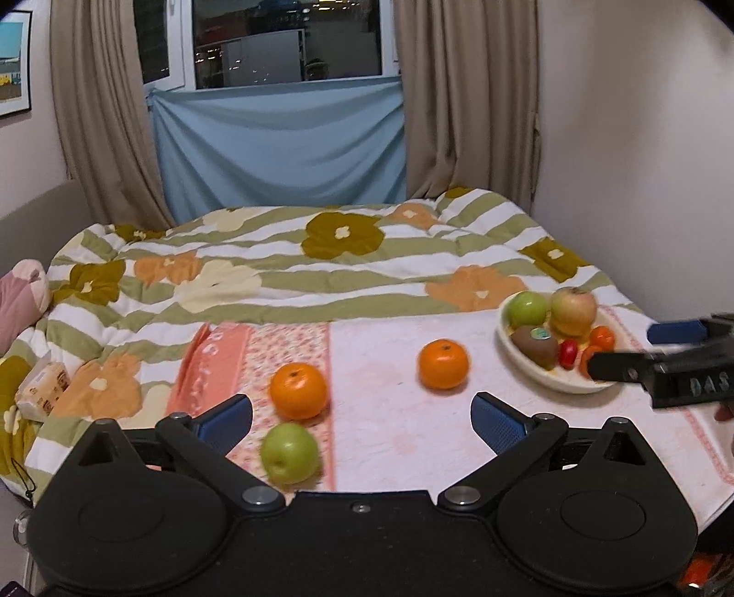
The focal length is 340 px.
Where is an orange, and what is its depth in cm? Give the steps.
Location: (299, 394)
Edge pixels: (292, 363), (304, 419)
Apparent span = sqrt((304 - 292)**2 + (419 - 363)**2) = 57 px
True span ~ 5.6 cm
Depth = focal length * true span / apparent span = 340 * 5.6 / 57 = 33.4 cm
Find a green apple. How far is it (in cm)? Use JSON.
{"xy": [289, 450], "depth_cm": 26.2}
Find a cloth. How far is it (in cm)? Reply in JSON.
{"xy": [312, 143], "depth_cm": 139.2}
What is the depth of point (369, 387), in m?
0.376
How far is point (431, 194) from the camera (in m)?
1.377
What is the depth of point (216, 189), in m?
1.426
